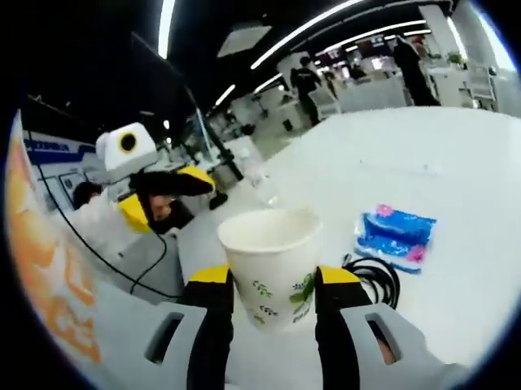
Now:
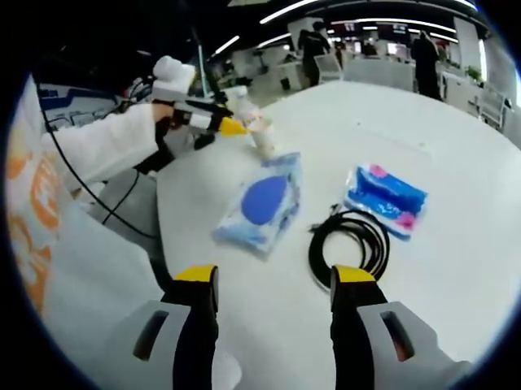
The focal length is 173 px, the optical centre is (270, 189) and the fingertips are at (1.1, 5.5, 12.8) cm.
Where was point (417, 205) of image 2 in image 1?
[424, 237]
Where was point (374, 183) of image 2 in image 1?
[381, 226]
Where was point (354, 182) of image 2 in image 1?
[362, 229]
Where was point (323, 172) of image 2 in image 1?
[332, 223]
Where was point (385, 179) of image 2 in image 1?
[392, 218]
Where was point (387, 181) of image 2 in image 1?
[394, 219]
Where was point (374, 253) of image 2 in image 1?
[386, 293]
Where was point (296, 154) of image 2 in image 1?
[305, 209]
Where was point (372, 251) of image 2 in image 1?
[384, 291]
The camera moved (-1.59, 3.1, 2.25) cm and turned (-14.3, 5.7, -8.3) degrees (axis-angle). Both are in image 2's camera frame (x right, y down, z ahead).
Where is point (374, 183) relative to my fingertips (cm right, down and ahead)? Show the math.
Match in image 1: (381, 226)
Lens distortion: too large to triangulate
Depth ≈ 23.5 cm
Right of the camera ≈ 16.3 cm
Down from the camera ≈ -1.0 cm
Offset = (right, down, depth) - fingertips = (16.3, -1.0, 23.5) - (1.1, 5.5, 12.8) = (15.2, -6.5, 10.7) cm
Between the fingers? no
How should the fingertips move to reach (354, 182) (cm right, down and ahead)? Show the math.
Match in image 1: (362, 229)
Lens distortion: too large to triangulate
Depth ≈ 26.0 cm
Right of the camera ≈ 13.9 cm
Down from the camera ≈ -1.2 cm
Offset = (right, down, depth) - fingertips = (13.9, -1.2, 26.0) - (1.1, 5.5, 12.8) = (12.8, -6.7, 13.2) cm
Between the fingers? no
